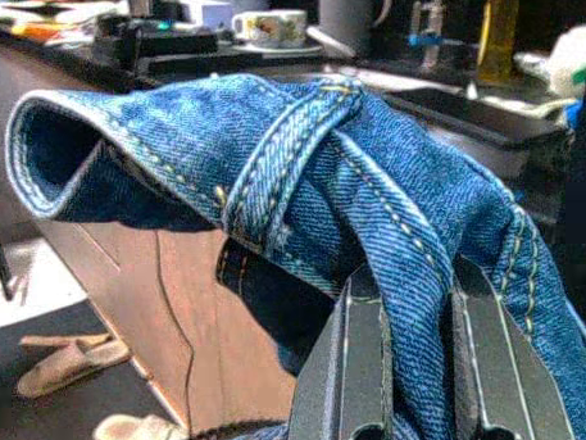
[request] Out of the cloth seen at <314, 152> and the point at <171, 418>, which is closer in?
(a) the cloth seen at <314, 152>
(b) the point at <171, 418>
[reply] a
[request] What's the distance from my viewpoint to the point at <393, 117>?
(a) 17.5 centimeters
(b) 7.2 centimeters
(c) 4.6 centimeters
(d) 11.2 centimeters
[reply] d
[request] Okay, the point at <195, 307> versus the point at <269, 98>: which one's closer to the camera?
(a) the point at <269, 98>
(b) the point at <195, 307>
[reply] a
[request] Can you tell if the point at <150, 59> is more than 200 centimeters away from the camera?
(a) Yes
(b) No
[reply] b
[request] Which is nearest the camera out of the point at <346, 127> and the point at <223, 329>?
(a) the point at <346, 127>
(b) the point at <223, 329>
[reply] a
